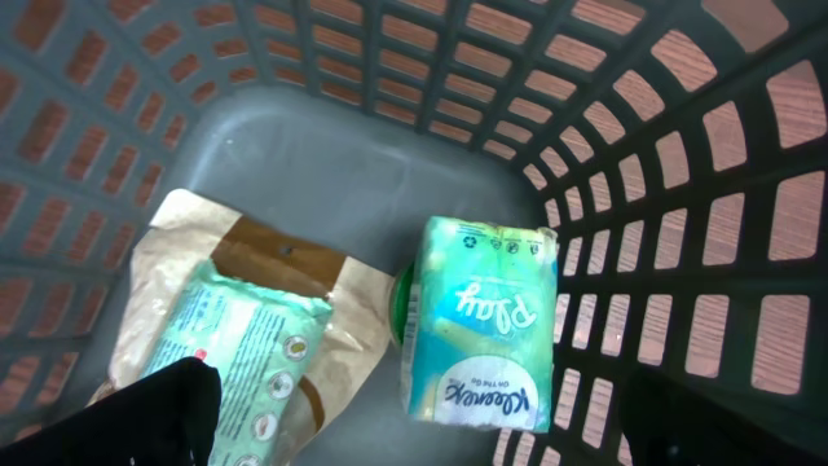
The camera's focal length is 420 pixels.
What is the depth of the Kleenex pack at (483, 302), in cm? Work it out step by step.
Physical size ≈ 7.1 cm
Endpoints: (473, 424), (490, 226)
Apparent size = sqrt((490 - 473)^2 + (424 - 226)^2) = 199 px
Distance = focal length * physical size / apparent size = 420 * 7.1 / 199 = 15.0 cm
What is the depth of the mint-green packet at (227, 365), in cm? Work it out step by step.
Physical size ≈ 6.9 cm
Endpoints: (161, 338), (291, 392)
Apparent size = sqrt((291 - 161)^2 + (392 - 338)^2) = 141 px
Distance = focal length * physical size / apparent size = 420 * 6.9 / 141 = 20.6 cm
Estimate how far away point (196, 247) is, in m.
0.232
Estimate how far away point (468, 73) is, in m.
0.199
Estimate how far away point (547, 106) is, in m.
0.201
